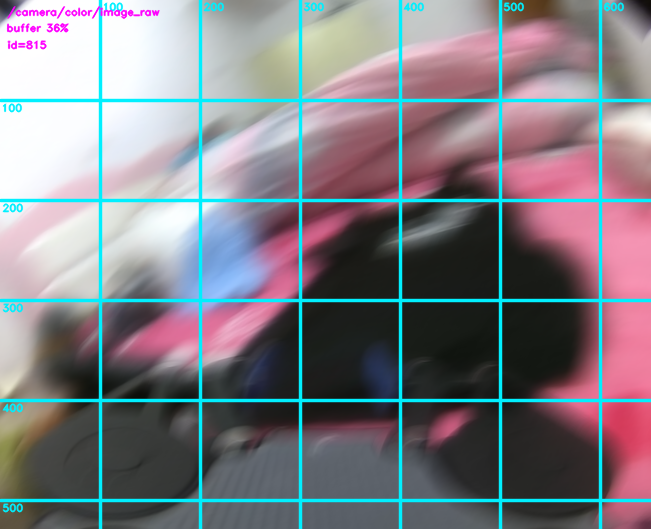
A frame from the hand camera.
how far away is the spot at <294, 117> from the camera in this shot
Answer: 665 millimeters.
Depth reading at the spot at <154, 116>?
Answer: 1360 millimeters.
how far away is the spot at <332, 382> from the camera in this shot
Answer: 203 millimeters.
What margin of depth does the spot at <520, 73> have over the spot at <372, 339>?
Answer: 306 millimeters.
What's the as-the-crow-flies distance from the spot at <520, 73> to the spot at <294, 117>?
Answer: 625 millimeters.
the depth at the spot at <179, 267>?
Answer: 564 millimeters.
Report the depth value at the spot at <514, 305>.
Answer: 213 millimeters.
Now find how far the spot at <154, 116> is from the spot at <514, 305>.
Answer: 1860 millimeters.
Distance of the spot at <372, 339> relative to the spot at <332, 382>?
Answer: 49 millimeters.
